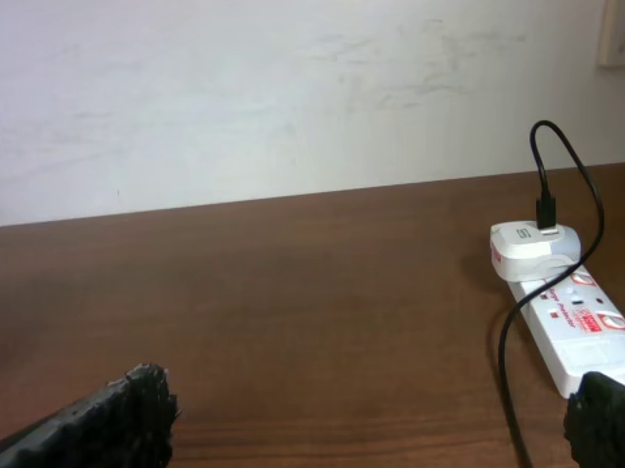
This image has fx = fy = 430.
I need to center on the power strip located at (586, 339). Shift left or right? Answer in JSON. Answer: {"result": "right"}
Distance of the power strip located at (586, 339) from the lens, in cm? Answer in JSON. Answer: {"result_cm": 29.2}
